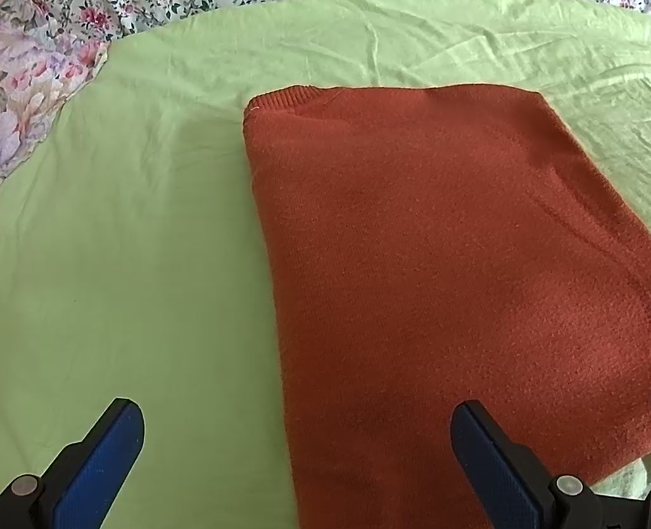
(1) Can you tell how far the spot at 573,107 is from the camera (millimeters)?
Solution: About 333 mm
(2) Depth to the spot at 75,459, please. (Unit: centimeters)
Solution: About 7.0 cm
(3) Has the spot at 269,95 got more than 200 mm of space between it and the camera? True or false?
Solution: True
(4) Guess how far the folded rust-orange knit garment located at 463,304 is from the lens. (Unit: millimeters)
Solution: About 172 mm
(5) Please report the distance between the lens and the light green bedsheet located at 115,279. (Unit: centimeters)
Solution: About 25.1 cm
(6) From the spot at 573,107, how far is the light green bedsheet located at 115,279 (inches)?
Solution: About 18.1 in
